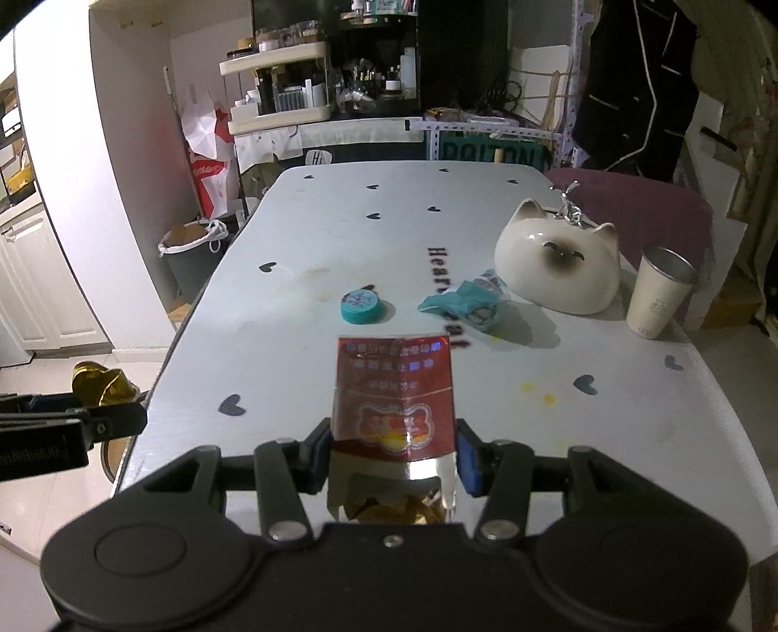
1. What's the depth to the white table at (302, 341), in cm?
40.1
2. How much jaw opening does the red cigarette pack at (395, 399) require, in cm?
4.6
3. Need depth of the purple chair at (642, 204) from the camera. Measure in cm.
87.3
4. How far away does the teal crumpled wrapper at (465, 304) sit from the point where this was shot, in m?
0.353
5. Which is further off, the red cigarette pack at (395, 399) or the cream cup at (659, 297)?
cream cup
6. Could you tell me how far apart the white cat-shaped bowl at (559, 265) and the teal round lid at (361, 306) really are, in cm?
24.1
